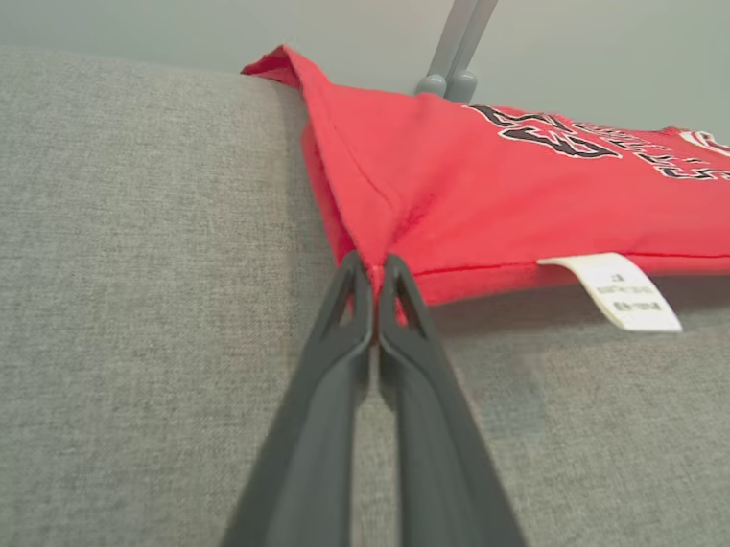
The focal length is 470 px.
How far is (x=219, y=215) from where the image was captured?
0.556 feet

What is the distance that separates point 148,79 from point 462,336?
0.189 meters

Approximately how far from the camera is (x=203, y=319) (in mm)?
142

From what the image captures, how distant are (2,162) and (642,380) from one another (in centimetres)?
24.3

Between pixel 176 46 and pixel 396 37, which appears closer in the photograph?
pixel 176 46

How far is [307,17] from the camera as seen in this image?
0.490m

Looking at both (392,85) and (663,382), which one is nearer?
(663,382)

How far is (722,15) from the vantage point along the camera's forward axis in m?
0.630

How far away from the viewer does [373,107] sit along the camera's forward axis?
0.219 metres

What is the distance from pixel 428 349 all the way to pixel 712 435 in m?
0.145

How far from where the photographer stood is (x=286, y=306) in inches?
6.00

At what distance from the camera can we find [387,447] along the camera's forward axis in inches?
5.21

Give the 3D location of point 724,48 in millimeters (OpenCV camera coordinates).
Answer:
(547, -342, 680)

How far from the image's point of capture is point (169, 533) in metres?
0.107

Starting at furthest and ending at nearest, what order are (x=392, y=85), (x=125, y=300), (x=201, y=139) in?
1. (x=392, y=85)
2. (x=201, y=139)
3. (x=125, y=300)

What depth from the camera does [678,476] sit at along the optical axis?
0.150 metres

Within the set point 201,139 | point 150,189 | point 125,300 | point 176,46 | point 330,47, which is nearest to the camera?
point 125,300

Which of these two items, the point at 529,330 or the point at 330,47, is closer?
the point at 529,330

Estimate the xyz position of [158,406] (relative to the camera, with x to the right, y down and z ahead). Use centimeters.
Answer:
(-5.4, 3.5, 12.3)

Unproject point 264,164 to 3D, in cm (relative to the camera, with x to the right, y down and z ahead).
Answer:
(-4.3, -4.7, 19.6)

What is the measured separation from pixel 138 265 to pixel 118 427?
5.2cm

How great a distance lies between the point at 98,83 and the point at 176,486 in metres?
0.184

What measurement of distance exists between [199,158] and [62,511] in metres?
0.131
